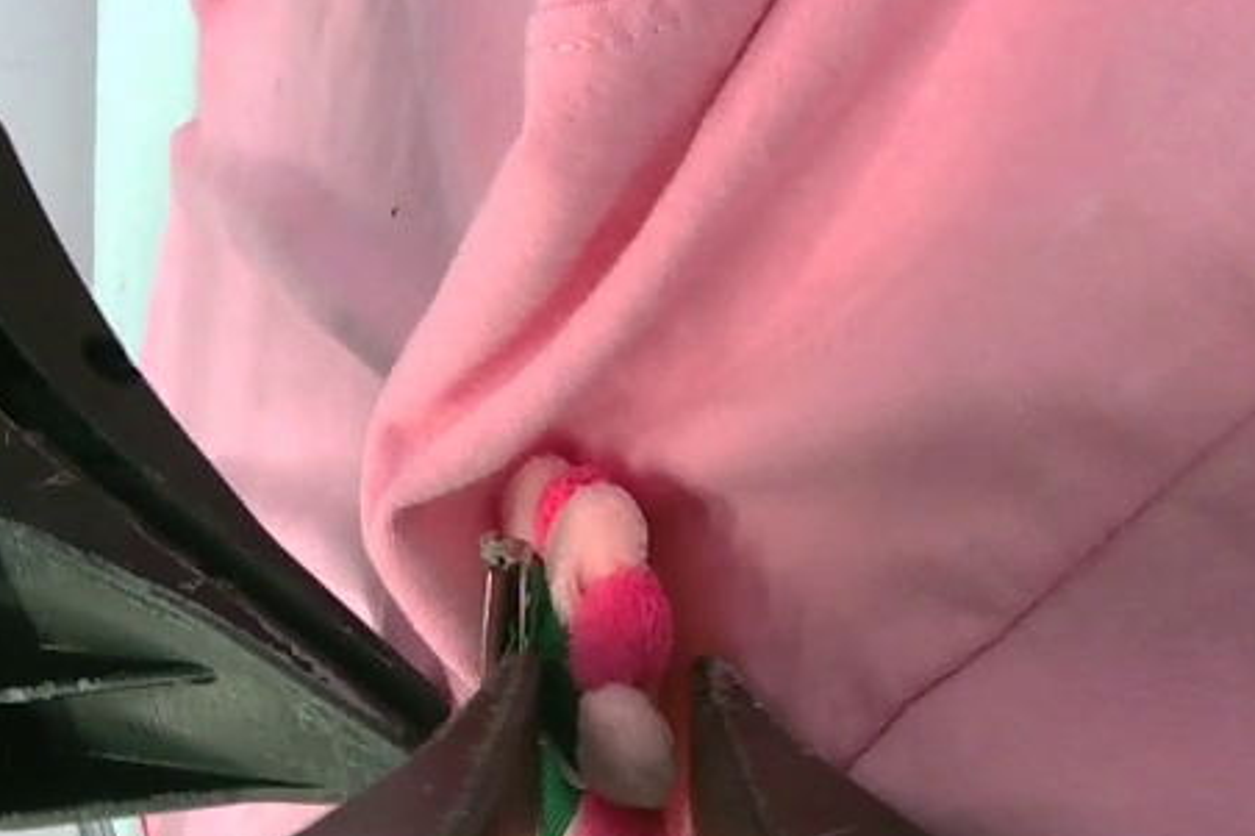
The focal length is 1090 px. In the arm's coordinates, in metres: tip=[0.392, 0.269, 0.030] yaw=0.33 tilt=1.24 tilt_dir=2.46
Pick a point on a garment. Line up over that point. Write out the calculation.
Garment: pixel (1006, 259)
Spot straight below the gripper: (655, 671)
Error right in the image: about 0.062 m
Error up in the image: about 0.041 m
Image right, in the arm's axes = (cos(yaw), sin(yaw)) = (cos(0.33), sin(0.33)) = (0.946, 0.324)
Image up, in the arm's axes = (-sin(yaw), cos(yaw)) = (-0.324, 0.946)
Move = error right * image right + error up * image up = 0.062 * (0.946, 0.324) + 0.041 * (-0.324, 0.946) = (0.045, 0.059) m
New position = tip + move = (0.392, 0.269) + (0.045, 0.059) = (0.437, 0.328) m
Length of the move = sqrt(0.045^2 + 0.059^2) = 0.074 m
Lined up to begin with (within 0.02 m)? 0.074 >= 0.02, so no
